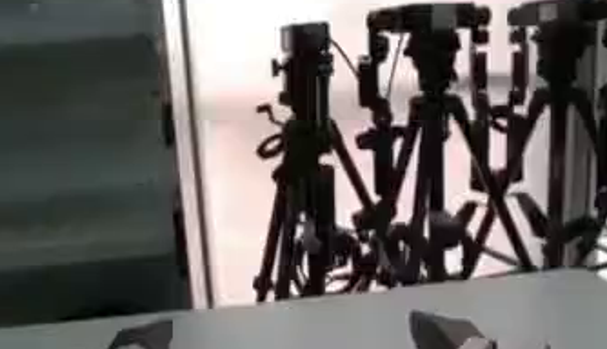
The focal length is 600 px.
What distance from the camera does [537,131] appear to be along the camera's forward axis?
145.8 centimetres

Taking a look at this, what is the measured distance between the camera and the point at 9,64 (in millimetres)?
1279

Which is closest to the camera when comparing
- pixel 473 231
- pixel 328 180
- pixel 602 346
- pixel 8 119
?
pixel 602 346

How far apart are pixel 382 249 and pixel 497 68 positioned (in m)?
0.651

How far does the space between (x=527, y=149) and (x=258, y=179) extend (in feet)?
2.198

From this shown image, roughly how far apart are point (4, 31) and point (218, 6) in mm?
677

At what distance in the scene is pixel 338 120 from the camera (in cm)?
155.8

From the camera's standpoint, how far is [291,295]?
115.8 cm

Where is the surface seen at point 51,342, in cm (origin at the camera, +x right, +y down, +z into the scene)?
(-21.4, 14.2, 49.5)

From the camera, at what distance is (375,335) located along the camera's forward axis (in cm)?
48.1

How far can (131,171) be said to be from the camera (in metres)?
1.348

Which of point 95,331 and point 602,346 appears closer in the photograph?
point 602,346

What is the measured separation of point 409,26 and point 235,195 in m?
0.632

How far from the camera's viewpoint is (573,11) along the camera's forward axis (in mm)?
1189

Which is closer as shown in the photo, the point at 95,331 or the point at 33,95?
the point at 95,331

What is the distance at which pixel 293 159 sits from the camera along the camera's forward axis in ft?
3.804

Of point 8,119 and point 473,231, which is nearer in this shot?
point 8,119

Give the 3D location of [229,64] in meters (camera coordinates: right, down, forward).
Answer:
(-0.189, -0.278, 1.542)

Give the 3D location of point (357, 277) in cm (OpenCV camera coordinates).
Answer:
(10.6, 20.5, 120.0)

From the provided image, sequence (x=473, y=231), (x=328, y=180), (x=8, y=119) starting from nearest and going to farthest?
(x=328, y=180)
(x=8, y=119)
(x=473, y=231)

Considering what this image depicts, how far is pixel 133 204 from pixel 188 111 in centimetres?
28.8

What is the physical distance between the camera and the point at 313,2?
1.569 metres

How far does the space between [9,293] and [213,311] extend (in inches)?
38.78
